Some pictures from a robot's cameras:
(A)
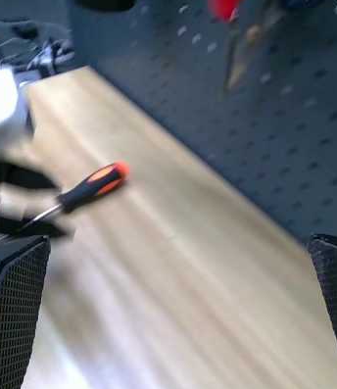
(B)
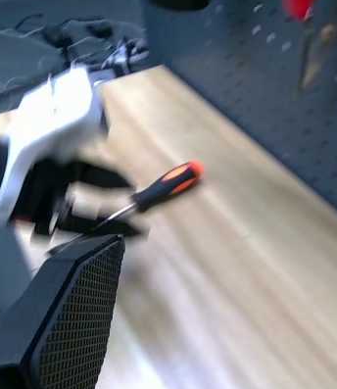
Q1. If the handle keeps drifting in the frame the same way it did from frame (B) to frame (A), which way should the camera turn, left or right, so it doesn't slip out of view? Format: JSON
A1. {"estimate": "left"}

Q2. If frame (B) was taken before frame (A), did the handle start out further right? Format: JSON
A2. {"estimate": "yes"}

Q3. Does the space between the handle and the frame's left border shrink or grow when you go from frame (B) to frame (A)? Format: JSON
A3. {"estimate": "shrink"}

